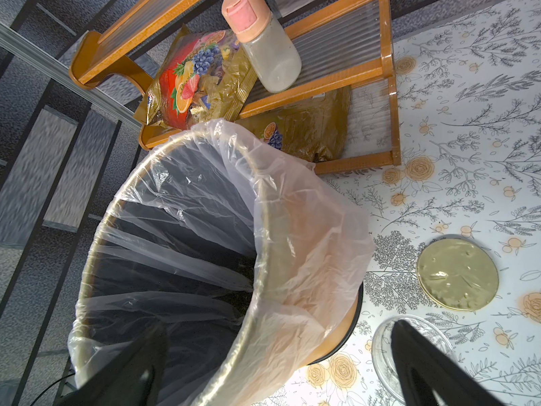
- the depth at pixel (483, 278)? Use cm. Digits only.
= 26.7
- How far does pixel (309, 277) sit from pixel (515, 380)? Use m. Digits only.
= 0.287
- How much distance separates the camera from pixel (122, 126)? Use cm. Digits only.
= 82.9
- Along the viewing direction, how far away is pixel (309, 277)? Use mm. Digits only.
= 150
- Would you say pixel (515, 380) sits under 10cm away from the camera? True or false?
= false
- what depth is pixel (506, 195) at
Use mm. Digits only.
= 288
